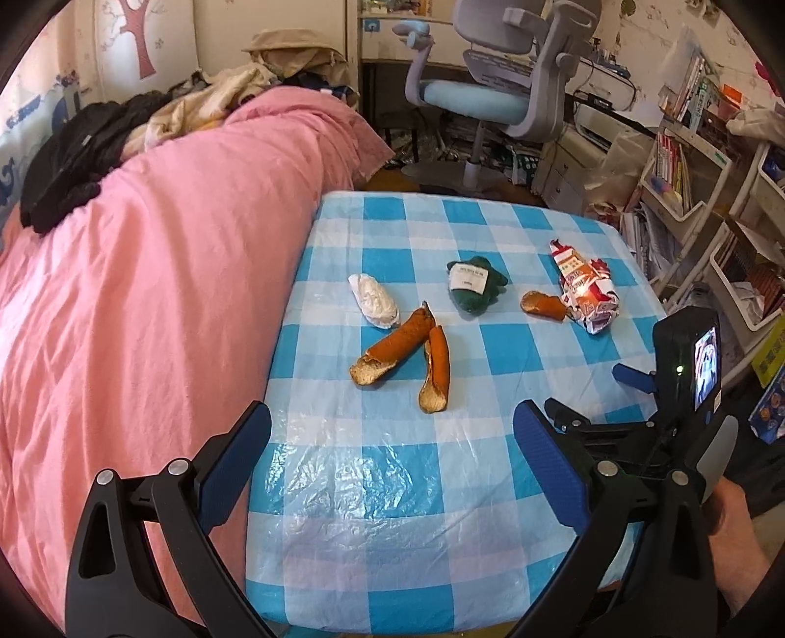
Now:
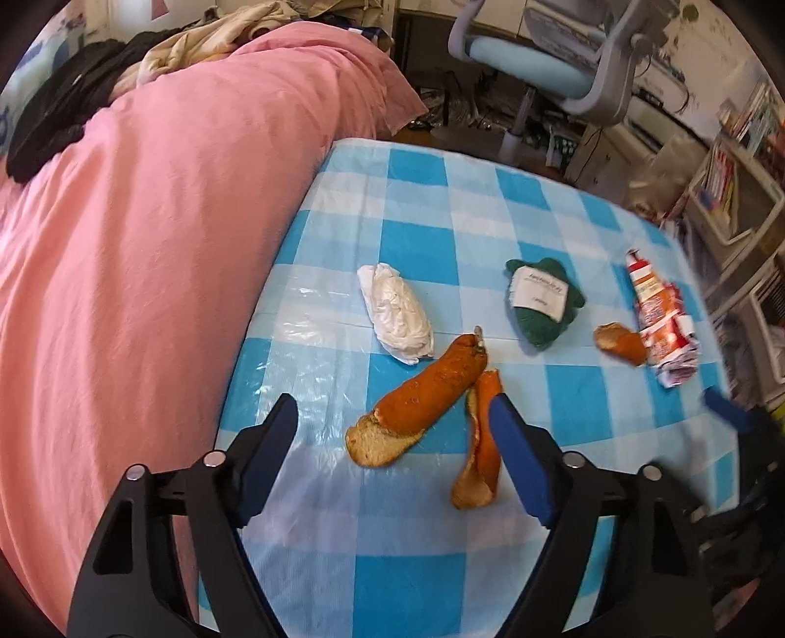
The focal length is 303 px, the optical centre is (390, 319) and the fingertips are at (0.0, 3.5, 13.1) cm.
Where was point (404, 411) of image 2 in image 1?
[383, 349]
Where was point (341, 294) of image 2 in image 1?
[340, 295]
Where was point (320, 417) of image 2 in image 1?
[333, 363]
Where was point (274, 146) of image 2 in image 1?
[282, 203]
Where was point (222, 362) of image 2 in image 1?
[270, 338]
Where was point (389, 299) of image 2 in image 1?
[369, 292]
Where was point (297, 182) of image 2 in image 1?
[302, 228]
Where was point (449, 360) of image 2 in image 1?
[408, 322]
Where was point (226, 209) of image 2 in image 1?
[260, 247]
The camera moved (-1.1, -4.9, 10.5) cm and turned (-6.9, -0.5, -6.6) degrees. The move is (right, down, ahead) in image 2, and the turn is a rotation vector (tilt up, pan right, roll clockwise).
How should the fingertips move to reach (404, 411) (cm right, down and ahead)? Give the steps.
Same point in image 1: (383, 349)
Lens distortion: small
Without the rotation = (383, 349) rotated by (6.9, 0.5, 6.6) degrees = (384, 312)
Disparity in y = 312 - 411 = -99 px
Pixels from centre = 312 - 319 = -7 px
Depth = (focal length × move down - pixels from centre × move ahead) / disparity = (303 × (-4.9) - (-7) × 10.5) / (-99) = (-1484.7 - (-73.5)) / (-99) = -1411.2 / (-99) = 14.3 cm
Right of the camera ≈ 0.7 cm
Down from the camera ≈ 4.5 cm
From the fingertips = (right, down, depth) - fingertips = (0.7, 4.5, 14.3) - (0.0, 3.5, 13.1) = (0.7, 1.0, 1.2) cm
Between the fingers? maybe
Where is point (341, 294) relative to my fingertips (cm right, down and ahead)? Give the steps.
Same point in image 1: (340, 295)
Lens distortion: small
Without the rotation = (340, 295) rotated by (6.9, 0.5, 6.6) degrees = (347, 252)
Disparity in y = 252 - 294 = -42 px
Pixels from centre = 252 - 319 = -67 px
Depth = (focal length × move down - pixels from centre × move ahead) / disparity = (303 × (-4.9) - (-67) × 10.5) / (-42) = (-1484.7 - (-703.5)) / (-42) = -781.2 / (-42) = 18.6 cm
Right of the camera = (x - centre x) × depth / focal length = (341 - 390) × 18.6 / 303 = -3.0 cm
Down from the camera = (y - centre y) × depth / focal length = (294 - 319) × 18.6 / 303 = -1.5 cm
From the fingertips = (right, down, depth) - fingertips = (-3.0, -1.5, 18.6) - (0.0, 3.5, 13.1) = (-3.0, -5.0, 5.5) cm
Between the fingers? no
